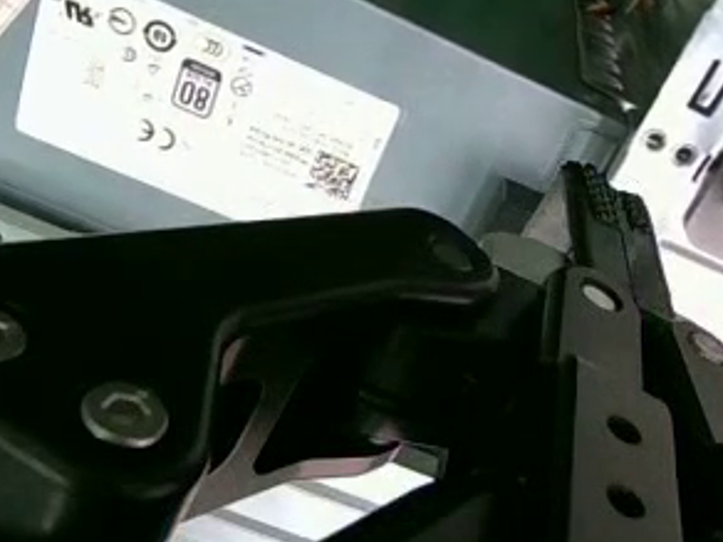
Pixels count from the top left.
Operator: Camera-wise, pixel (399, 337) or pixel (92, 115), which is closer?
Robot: pixel (399, 337)
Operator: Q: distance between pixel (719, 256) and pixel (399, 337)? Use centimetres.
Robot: 31.0 centimeters
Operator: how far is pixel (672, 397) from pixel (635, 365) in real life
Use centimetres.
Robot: 0.9 centimeters
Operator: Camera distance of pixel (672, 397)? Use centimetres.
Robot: 11.5 centimeters
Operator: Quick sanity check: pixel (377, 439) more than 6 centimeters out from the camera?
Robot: yes
